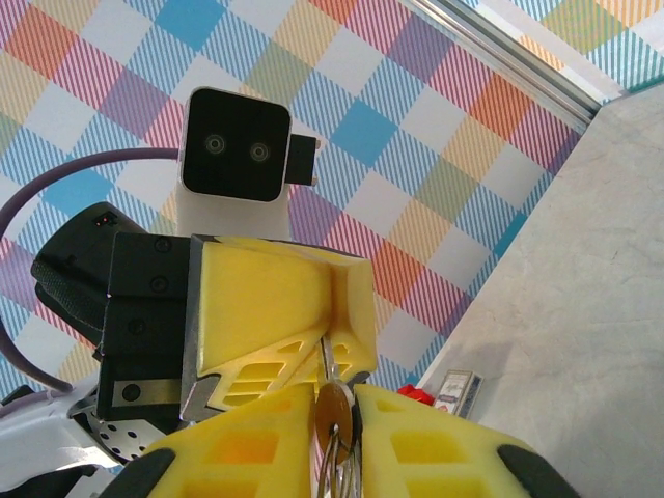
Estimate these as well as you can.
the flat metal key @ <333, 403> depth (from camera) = 0.084 m
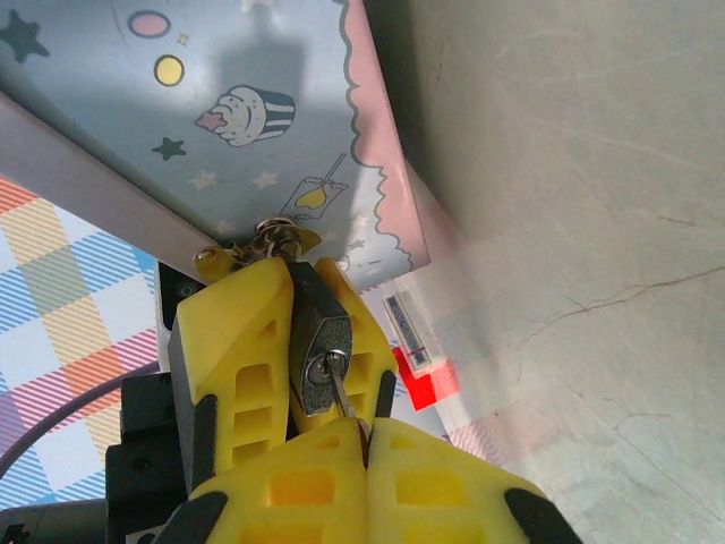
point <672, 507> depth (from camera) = 0.112 m
